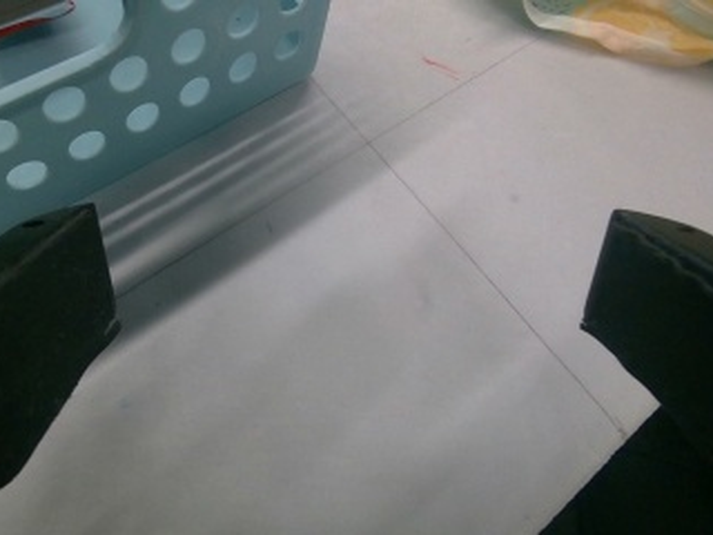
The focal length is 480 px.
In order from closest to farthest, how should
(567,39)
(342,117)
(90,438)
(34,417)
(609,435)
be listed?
(34,417) < (90,438) < (609,435) < (342,117) < (567,39)

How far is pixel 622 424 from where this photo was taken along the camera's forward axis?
0.430 ft

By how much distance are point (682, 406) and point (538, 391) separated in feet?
0.217

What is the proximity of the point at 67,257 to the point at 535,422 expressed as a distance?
114 mm

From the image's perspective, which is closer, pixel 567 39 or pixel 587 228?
pixel 587 228

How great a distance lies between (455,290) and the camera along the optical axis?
0.446ft

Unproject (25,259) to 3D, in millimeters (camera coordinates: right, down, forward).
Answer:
(-40, -1, 55)

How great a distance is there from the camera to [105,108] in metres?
0.102

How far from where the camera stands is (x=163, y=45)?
9.9cm

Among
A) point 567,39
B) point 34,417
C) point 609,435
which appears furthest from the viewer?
point 567,39

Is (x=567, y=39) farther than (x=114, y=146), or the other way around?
(x=567, y=39)

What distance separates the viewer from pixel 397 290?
0.435 feet

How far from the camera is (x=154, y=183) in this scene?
5.14 inches

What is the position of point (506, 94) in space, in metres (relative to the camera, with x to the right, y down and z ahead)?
(0.050, -0.058, 0.166)

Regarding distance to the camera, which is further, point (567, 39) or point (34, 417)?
point (567, 39)

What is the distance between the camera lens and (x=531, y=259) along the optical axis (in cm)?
14.4

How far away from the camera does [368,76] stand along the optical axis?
0.158m

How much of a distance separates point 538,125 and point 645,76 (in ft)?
0.166

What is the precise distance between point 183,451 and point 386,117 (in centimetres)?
11.2

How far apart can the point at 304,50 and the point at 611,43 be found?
116 mm

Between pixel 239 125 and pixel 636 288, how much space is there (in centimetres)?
11.3

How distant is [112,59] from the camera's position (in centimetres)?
9.2

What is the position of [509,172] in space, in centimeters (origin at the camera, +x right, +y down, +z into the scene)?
(4.7, -2.9, 15.4)
